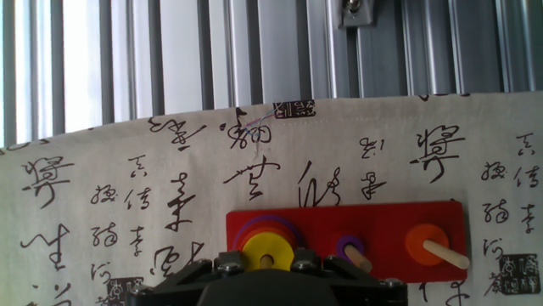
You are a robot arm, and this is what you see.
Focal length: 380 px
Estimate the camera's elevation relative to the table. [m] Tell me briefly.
The camera is at 0.306 m.
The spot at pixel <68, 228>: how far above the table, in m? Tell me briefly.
Its height is 0.000 m.
